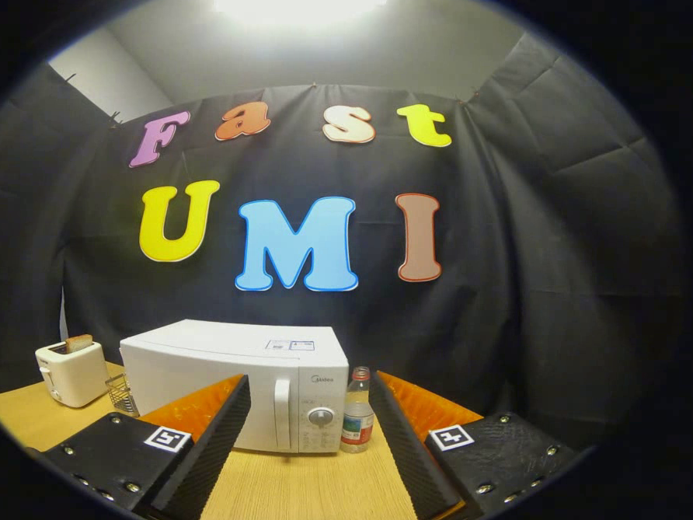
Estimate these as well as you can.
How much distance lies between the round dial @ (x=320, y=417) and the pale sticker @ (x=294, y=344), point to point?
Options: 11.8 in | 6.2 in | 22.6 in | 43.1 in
6.2 in
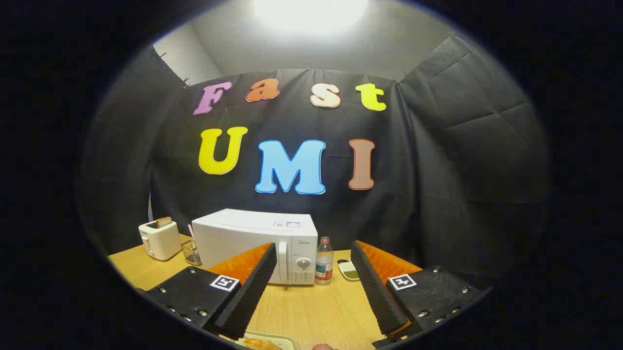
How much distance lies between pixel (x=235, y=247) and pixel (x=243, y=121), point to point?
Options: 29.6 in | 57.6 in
29.6 in
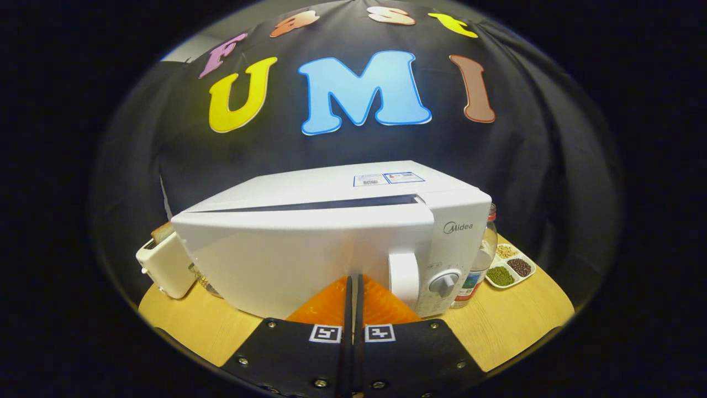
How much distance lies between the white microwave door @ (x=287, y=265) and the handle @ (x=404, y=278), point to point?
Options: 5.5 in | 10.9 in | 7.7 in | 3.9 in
3.9 in
